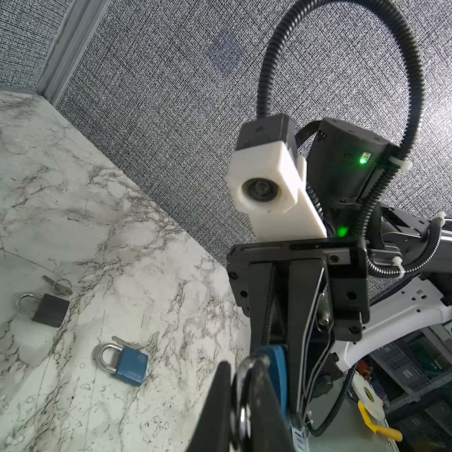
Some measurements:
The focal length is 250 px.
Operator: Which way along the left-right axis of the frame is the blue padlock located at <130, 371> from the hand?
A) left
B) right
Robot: A
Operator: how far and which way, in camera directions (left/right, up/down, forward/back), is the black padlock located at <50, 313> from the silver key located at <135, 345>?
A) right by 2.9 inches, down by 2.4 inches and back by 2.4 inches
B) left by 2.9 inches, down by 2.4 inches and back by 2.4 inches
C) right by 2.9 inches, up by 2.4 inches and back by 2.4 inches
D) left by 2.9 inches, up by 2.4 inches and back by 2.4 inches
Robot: D
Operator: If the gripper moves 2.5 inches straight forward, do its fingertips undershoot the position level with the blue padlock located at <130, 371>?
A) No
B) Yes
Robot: B
